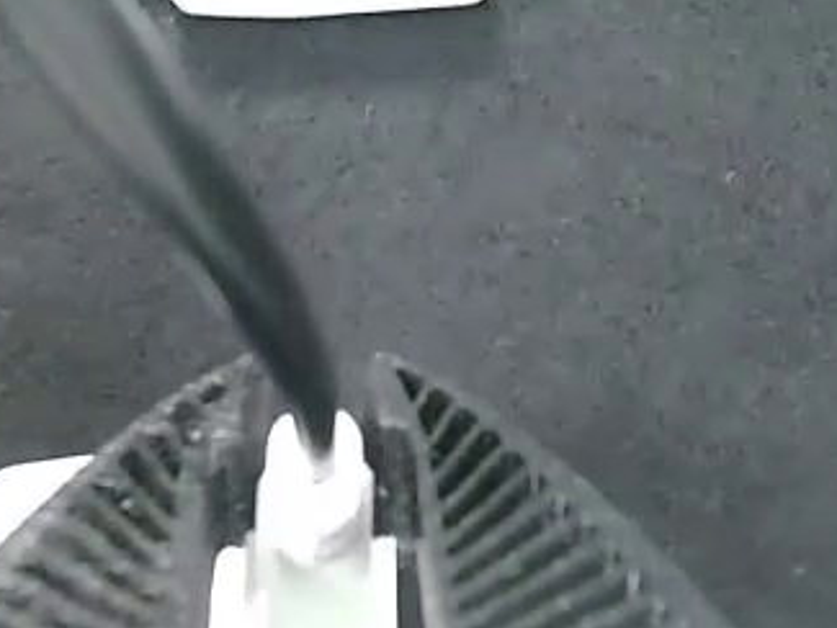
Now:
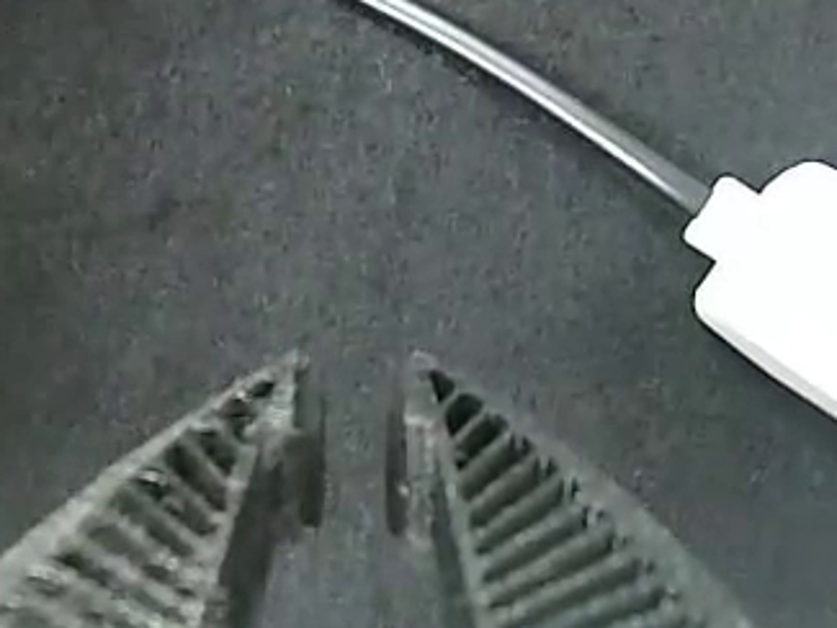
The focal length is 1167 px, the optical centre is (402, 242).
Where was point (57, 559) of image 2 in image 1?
on the gripper
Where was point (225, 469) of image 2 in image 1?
on the gripper
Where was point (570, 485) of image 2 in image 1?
on the gripper
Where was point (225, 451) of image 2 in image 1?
on the gripper
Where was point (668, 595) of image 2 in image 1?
on the gripper
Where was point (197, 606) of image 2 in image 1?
on the gripper
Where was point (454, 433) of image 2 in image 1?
on the gripper
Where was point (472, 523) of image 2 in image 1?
on the gripper
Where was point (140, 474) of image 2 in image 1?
on the gripper
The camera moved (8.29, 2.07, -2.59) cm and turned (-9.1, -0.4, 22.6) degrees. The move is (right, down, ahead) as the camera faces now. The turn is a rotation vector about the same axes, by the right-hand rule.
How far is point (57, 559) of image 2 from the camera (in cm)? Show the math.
Same point in image 1: it moves with the camera, so can't triangulate
Depth by eye: about 9.8 cm
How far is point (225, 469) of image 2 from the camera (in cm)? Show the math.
Same point in image 1: it moves with the camera, so can't triangulate
Depth by eye: about 11.4 cm
